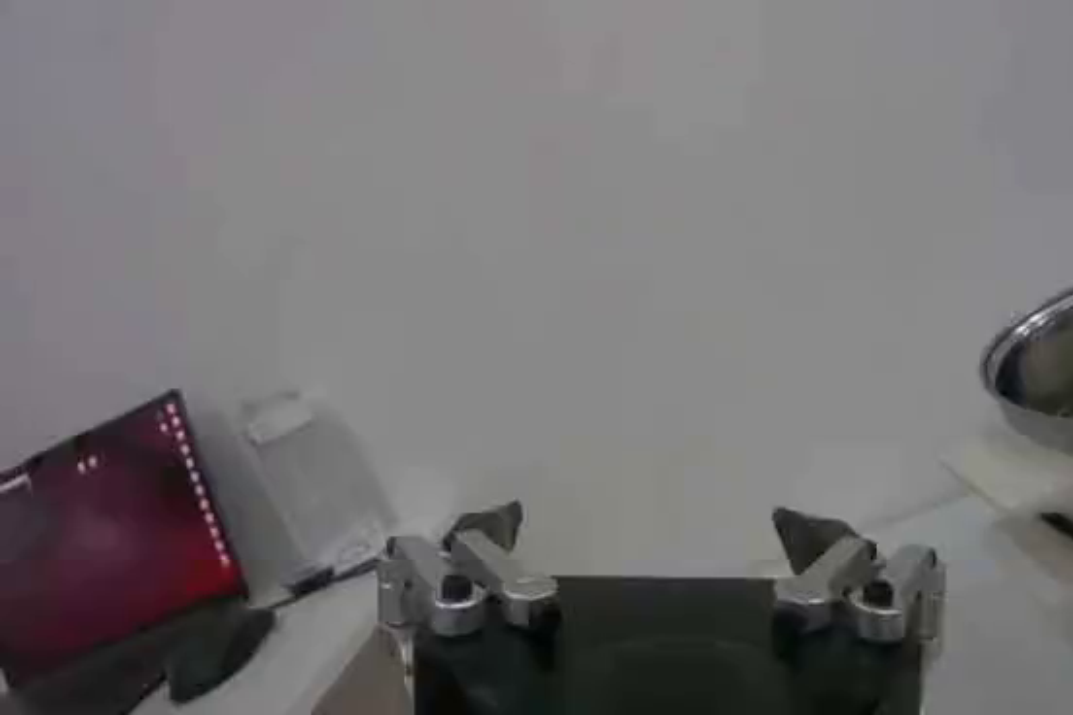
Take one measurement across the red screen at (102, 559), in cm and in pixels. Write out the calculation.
Real size ~ 24.2 cm
Edge pixels: (55, 445), (133, 634)
Size in the image = sqrt((133 - 55)**2 + (634 - 445)**2) = 204 px
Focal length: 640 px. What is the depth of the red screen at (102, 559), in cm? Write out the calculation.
Distance = focal length * real size / size in the image = 640 * 24.2 / 204 = 75.9 cm
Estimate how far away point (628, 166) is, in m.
0.633
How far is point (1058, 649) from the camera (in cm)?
45.3
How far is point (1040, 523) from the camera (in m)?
0.358
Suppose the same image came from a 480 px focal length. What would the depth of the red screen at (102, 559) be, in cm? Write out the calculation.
Distance = focal length * real size / size in the image = 480 * 24.2 / 204 = 56.9 cm
